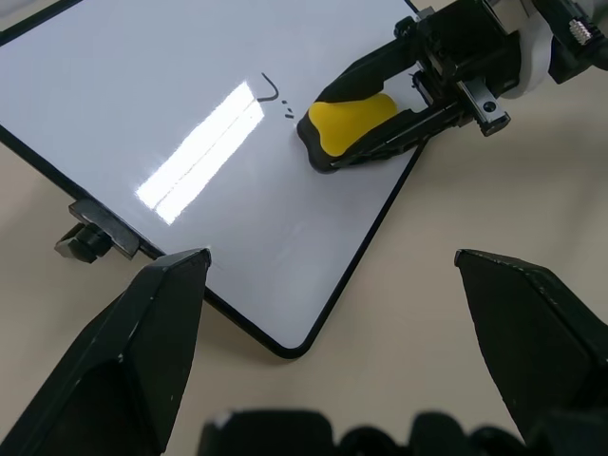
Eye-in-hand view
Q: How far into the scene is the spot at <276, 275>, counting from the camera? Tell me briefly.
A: From where the picture was taken, the spot at <276, 275> is about 0.210 m away.
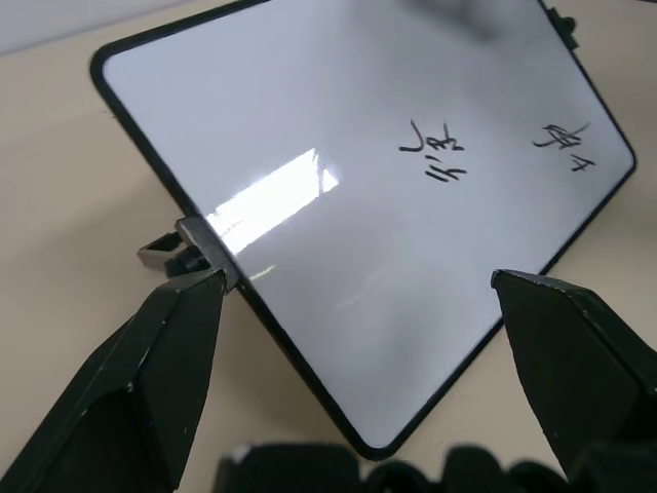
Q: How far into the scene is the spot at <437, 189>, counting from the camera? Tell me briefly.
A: From where the picture was taken, the spot at <437, 189> is about 0.225 m away.
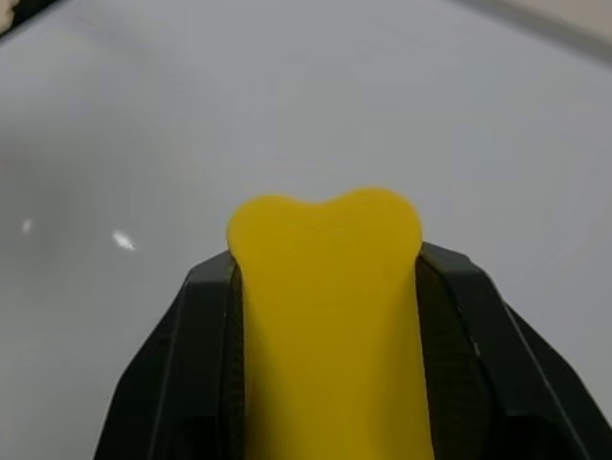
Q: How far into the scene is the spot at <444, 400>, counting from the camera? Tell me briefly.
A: From where the picture was taken, the spot at <444, 400> is about 0.077 m away.
